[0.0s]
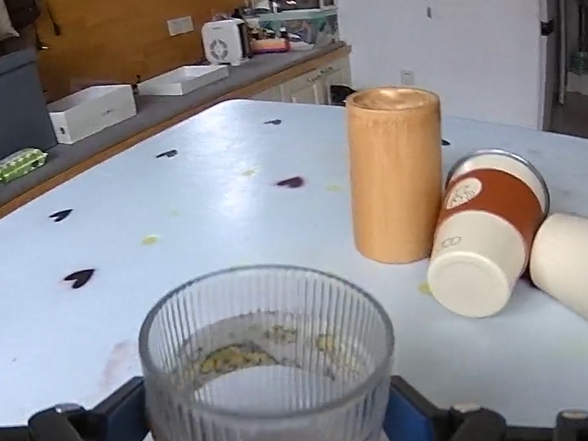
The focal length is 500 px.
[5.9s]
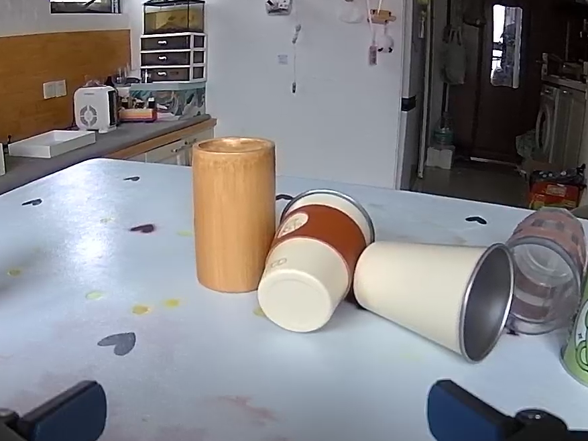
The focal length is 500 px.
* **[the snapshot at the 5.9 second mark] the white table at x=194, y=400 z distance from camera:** 30.1 centimeters
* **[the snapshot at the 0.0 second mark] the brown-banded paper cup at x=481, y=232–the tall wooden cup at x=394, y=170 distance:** 7.8 centimeters
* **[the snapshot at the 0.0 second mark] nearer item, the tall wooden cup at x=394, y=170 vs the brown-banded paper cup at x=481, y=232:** the brown-banded paper cup
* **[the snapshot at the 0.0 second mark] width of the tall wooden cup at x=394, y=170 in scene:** 7.0 centimeters
